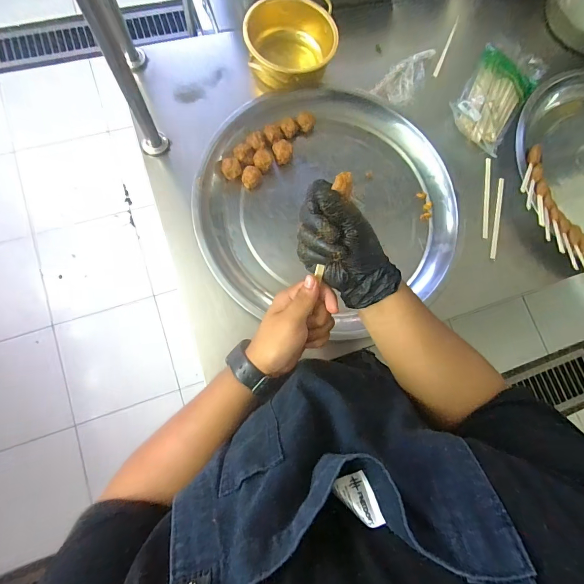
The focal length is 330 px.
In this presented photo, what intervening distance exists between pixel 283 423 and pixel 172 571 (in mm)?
129

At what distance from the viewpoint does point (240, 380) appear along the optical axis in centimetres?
35.9

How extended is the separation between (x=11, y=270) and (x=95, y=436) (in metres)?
0.758

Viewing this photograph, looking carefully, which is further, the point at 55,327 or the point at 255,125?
the point at 55,327

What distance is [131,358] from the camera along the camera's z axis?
4.614ft

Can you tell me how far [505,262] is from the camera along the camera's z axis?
0.632 m

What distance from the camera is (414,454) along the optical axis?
24.4cm

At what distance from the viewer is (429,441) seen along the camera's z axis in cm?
25.6

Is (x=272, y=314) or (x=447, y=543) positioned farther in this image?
(x=272, y=314)

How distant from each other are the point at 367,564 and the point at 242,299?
0.401m

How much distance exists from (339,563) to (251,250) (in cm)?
48.0

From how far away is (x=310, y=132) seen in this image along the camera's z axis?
26.01 inches

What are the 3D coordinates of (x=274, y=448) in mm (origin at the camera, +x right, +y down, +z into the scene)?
(-14, 124, 264)

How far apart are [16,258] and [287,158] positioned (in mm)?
1341

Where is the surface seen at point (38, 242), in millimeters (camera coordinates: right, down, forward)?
(-1057, -204, 1383)

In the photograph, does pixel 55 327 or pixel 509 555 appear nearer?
pixel 509 555

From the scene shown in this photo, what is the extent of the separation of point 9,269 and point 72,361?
1.488 feet

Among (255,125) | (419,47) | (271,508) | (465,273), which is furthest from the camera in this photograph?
(419,47)

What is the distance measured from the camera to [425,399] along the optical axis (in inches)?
14.59

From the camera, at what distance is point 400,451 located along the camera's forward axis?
24.9 centimetres

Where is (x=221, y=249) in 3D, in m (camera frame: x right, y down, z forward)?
(-0.122, -0.074, 0.578)

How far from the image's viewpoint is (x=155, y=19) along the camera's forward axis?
1116mm

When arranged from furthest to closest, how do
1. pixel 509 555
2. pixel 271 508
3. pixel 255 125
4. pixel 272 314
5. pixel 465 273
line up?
1. pixel 465 273
2. pixel 255 125
3. pixel 272 314
4. pixel 271 508
5. pixel 509 555
